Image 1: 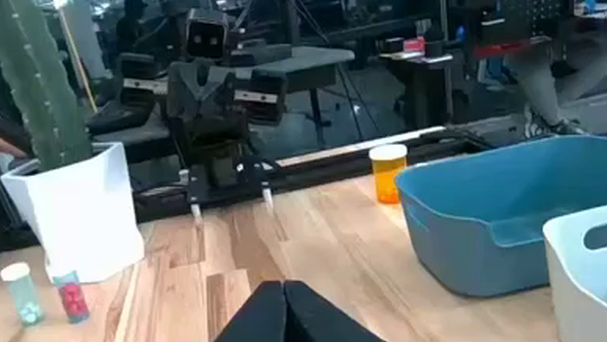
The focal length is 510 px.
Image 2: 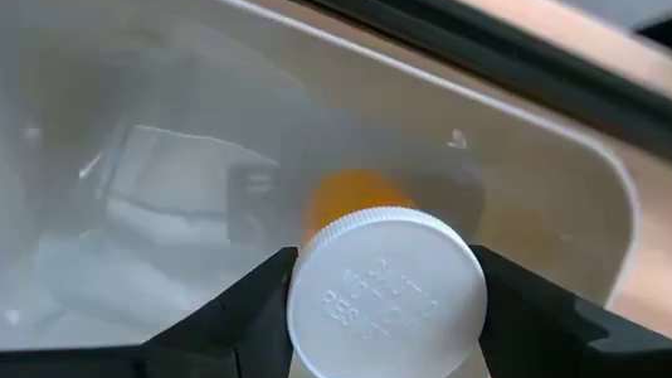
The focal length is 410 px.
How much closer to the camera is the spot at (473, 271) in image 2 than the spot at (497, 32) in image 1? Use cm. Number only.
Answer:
232.0
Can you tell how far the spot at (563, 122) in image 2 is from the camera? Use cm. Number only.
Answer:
17.6
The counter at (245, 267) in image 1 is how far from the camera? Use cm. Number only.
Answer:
54.5
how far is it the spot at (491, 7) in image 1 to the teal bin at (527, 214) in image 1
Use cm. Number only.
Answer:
202.9
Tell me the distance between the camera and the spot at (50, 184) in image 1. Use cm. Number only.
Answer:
51.5
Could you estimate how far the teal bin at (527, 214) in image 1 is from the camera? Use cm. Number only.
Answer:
54.7
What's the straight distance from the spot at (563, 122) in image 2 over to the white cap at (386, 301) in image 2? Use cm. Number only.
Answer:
13.8
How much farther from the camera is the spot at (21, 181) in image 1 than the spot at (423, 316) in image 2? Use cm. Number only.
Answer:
42.8
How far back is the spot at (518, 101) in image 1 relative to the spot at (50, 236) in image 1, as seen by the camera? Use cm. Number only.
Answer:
288.1
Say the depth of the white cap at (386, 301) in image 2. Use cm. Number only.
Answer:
8.6
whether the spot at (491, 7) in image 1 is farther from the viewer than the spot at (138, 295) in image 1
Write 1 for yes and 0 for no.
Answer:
1
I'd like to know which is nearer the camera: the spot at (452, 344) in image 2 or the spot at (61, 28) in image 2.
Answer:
spot at (452, 344) in image 2
